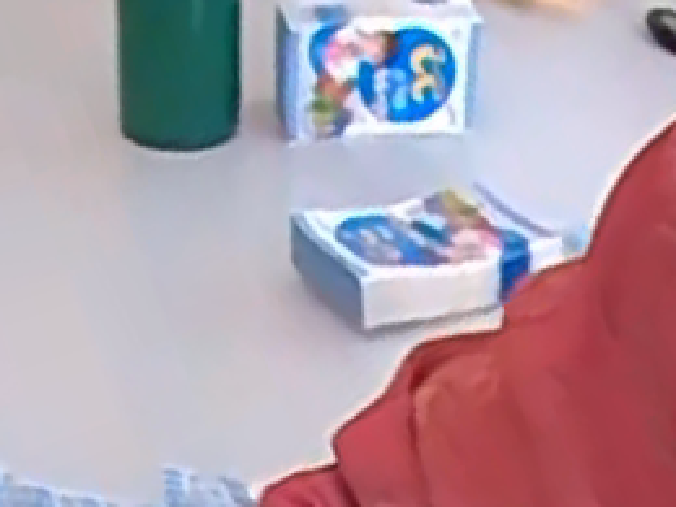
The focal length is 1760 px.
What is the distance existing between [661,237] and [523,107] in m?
0.820

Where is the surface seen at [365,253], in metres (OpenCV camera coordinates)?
(0.013, 0.000, 0.844)

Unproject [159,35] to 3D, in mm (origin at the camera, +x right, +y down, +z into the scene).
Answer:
(-106, -131, 1042)

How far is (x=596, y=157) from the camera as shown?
1.183 metres

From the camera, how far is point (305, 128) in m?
1.042

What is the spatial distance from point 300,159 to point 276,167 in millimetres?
56

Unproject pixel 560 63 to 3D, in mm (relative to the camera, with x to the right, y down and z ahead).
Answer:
(146, -125, 1163)

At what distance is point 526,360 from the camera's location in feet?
1.128

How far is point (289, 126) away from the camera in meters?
1.044

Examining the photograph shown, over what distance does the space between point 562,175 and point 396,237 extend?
13.52 inches

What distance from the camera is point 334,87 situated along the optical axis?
1.029 metres

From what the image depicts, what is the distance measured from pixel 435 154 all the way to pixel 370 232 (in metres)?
0.231

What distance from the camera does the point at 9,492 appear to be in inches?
23.42

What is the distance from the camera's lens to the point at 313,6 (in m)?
1.018

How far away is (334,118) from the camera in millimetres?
1038

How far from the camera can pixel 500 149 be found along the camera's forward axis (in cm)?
110.9
